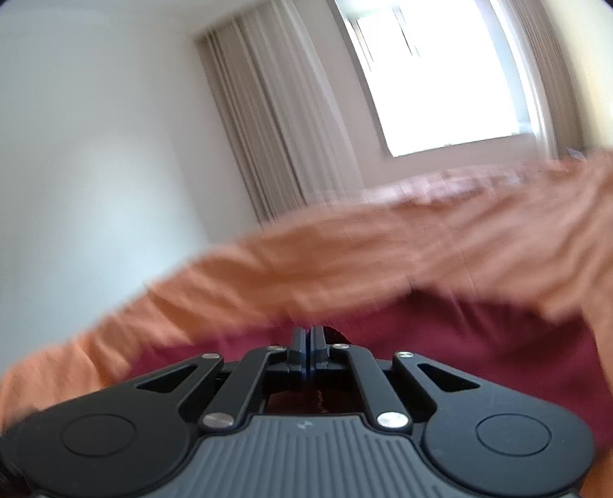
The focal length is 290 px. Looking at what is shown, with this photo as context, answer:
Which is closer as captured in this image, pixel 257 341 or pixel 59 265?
pixel 257 341

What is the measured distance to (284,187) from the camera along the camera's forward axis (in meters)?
2.807

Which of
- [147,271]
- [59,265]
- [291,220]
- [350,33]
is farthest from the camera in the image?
[350,33]

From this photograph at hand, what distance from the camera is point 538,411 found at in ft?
0.148

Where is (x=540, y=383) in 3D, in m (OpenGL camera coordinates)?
(0.168, -0.094, -0.146)

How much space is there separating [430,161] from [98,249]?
2555 millimetres

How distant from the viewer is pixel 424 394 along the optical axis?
0.205 feet

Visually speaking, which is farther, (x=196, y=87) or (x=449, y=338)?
(x=196, y=87)

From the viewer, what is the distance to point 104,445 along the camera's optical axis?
0.038 metres

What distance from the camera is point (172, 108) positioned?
6.955ft

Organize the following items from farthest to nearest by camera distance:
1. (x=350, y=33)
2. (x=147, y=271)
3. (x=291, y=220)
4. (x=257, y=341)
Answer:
(x=350, y=33) → (x=147, y=271) → (x=291, y=220) → (x=257, y=341)

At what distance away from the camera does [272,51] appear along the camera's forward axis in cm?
230.2

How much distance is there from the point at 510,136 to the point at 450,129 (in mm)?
567

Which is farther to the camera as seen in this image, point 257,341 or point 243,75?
point 243,75

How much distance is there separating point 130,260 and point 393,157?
7.197ft

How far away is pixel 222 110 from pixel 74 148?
1645mm

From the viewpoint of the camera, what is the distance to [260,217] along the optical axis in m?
3.007

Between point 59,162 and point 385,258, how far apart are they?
185.5 centimetres

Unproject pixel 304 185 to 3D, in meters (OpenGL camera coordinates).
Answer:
(-0.014, 0.590, -2.727)

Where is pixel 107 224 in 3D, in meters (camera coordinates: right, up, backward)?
(-1.237, 0.168, -1.554)

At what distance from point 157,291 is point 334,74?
8.008ft

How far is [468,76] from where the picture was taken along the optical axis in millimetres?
2082

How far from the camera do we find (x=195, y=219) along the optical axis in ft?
7.404
